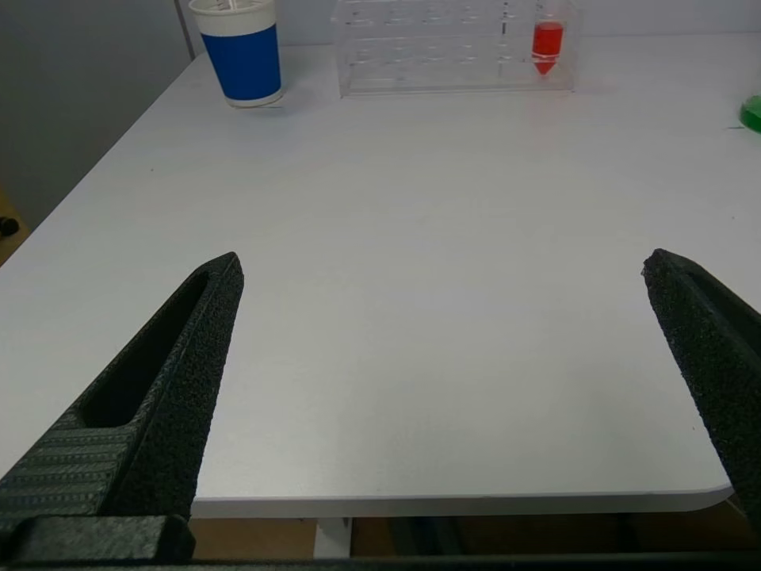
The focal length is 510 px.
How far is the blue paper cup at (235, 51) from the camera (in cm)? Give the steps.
Actual size ≈ 6.3 cm
Edge pixels: (209, 54), (277, 48)
Apparent size = √((277 − 209)² + (54 − 48)²) = 68 px
Depth = focal length × actual size ÷ apparent size = 510 × 6.3 ÷ 68 = 47.2 cm
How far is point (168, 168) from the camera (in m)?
0.42
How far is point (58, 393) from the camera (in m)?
0.26
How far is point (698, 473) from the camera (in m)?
0.21
